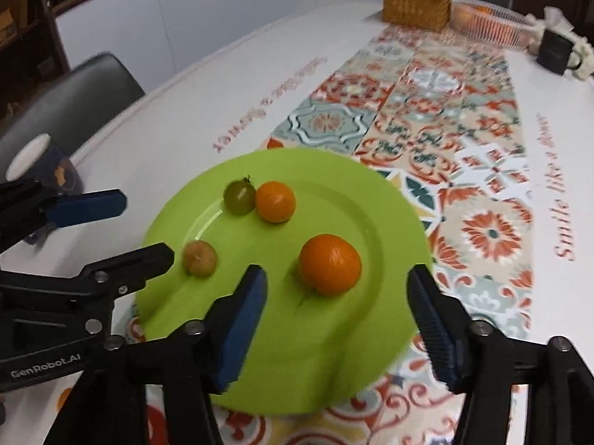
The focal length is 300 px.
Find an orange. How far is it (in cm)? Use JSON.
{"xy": [328, 261], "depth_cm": 17.5}
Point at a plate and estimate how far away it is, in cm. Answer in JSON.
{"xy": [318, 350], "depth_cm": 16.2}
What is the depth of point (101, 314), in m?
0.086
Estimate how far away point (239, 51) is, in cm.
53.2
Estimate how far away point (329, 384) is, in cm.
14.0
